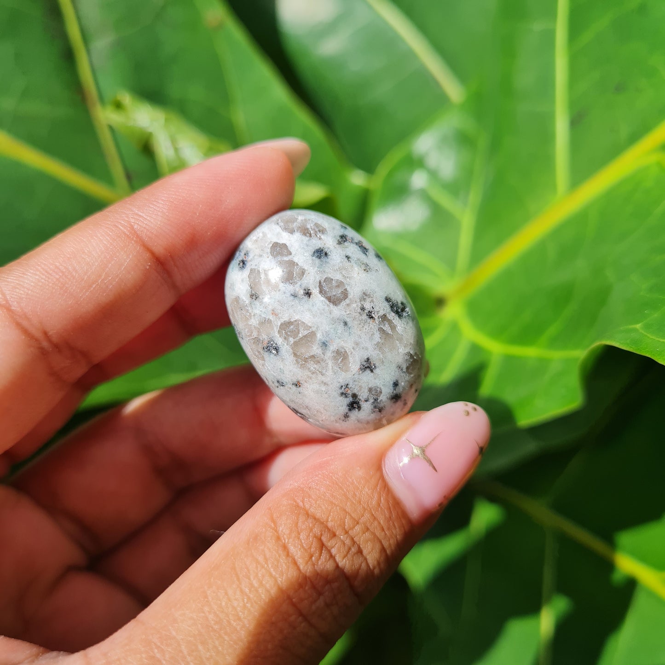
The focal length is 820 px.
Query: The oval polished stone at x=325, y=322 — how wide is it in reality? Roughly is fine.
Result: It measures about 24 millimetres.
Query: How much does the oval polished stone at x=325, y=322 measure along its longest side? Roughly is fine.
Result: I make the oval polished stone at x=325, y=322 about 34 millimetres.
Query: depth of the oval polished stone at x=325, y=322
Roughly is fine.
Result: It's roughly 115 millimetres from the lens.
